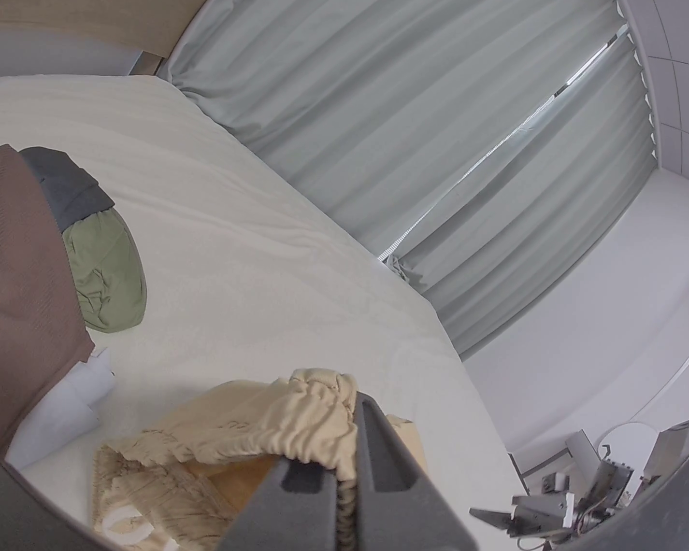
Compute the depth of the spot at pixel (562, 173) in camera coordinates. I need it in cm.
Looks like 118.9 cm.
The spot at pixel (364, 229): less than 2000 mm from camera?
yes
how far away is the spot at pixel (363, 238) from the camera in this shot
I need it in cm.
Estimated at 133.3 cm.
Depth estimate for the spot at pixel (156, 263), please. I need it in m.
Looks like 0.290 m.
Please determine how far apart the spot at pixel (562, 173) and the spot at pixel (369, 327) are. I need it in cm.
Best guess: 160.3 cm.
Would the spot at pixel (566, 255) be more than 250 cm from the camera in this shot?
no
